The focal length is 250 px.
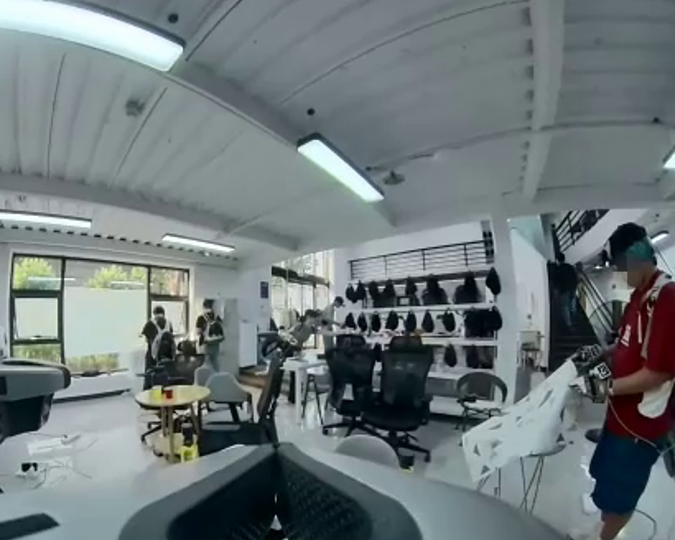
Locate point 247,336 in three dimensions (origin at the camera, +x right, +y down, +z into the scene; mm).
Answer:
(-1975, 1462, 5127)

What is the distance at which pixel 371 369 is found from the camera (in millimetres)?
2306

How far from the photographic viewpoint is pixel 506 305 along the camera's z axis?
295.7 centimetres

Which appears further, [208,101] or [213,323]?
[213,323]

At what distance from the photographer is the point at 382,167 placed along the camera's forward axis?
271.8 cm

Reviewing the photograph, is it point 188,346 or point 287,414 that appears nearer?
point 188,346

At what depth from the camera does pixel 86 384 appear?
2.436 m

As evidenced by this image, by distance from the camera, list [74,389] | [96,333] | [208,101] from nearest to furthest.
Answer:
[208,101] < [74,389] < [96,333]

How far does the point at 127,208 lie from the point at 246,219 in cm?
172.3

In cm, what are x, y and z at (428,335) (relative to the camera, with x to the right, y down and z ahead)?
(116.1, 77.1, 305.9)

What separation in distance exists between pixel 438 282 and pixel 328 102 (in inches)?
95.73

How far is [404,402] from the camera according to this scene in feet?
7.438

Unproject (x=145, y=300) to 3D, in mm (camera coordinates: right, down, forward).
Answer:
(-3702, 461, 3908)

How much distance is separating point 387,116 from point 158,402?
2.865 meters

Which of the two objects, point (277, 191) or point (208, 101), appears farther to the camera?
point (277, 191)

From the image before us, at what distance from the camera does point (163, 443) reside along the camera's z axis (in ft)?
4.349

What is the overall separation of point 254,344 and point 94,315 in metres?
3.406

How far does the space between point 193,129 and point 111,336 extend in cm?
398.6

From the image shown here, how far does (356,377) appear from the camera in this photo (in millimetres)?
2283

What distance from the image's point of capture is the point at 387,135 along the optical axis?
2.286 m

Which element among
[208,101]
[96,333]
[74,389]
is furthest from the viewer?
[96,333]

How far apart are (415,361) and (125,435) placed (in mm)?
3297

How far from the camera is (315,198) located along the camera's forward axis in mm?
3266
